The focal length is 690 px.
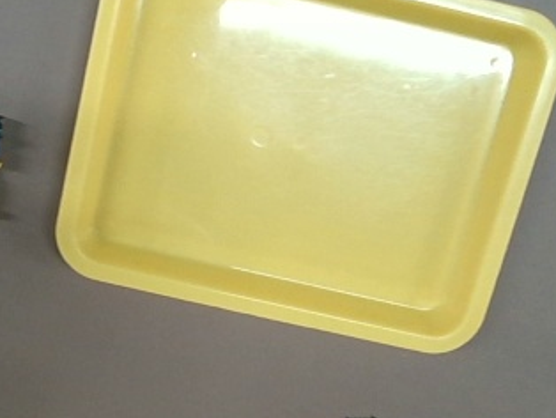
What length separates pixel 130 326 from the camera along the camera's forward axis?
1.810ft

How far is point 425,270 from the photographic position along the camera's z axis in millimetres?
564

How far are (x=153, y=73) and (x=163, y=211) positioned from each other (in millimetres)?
107

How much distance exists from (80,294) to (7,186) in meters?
0.104

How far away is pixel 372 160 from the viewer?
0.539 metres

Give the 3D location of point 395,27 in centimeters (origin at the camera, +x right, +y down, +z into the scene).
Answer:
(8.6, -13.5, 51.8)

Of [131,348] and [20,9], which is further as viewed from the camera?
[131,348]

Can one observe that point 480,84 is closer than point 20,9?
No

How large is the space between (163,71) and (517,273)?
0.320 m

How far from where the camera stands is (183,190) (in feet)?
1.741

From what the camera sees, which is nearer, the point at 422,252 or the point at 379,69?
the point at 379,69

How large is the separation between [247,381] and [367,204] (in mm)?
175

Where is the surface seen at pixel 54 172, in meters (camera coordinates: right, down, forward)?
(-0.175, -0.028, 0.519)

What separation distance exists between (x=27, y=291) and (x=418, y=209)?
1.043ft

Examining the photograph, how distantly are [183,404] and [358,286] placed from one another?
17.5cm

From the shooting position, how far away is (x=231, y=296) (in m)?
0.526

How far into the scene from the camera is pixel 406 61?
1.721 ft

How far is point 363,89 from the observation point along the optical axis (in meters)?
0.527

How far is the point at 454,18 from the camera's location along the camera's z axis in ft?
1.667

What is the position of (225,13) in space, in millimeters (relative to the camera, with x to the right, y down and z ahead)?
(-39, -146, 504)

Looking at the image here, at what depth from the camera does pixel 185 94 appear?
1.689 feet
